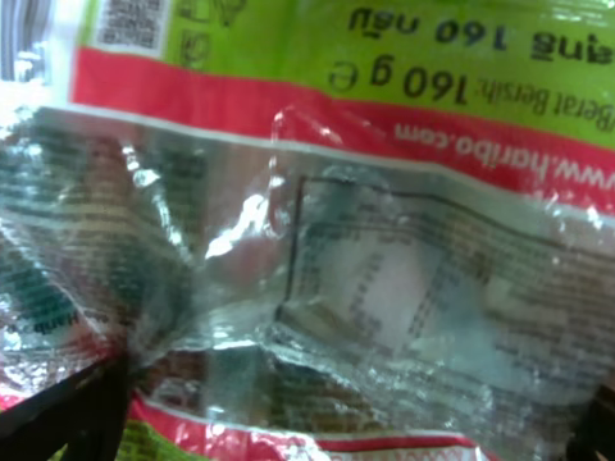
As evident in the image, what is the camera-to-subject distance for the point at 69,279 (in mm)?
89

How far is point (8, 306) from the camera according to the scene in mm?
90

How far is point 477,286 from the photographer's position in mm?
73

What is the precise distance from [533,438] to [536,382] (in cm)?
1.2

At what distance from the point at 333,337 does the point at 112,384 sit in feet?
0.16

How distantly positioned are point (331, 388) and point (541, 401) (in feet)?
0.13

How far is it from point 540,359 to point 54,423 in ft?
0.28

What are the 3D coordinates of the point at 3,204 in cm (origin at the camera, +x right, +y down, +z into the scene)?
(-6.0, -0.5, 8.5)

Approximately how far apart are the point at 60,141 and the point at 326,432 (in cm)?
7.8

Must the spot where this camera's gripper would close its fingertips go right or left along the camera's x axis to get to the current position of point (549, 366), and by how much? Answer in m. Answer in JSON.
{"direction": "right", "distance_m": 0.039}

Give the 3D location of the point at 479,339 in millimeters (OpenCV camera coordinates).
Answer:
(31, 20, 73)

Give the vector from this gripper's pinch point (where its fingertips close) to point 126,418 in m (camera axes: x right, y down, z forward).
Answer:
(-0.046, 0.009, 0.002)

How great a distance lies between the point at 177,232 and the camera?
0.08 m

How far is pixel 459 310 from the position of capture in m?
0.07

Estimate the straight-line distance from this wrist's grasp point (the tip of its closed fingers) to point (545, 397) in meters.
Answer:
0.04

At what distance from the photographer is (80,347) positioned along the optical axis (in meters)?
0.09

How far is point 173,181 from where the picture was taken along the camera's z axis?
8.1 centimetres

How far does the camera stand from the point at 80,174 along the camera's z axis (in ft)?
0.27

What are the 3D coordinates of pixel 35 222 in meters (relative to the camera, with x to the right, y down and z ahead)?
(-0.054, -0.002, 0.084)

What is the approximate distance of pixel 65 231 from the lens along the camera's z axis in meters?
0.08
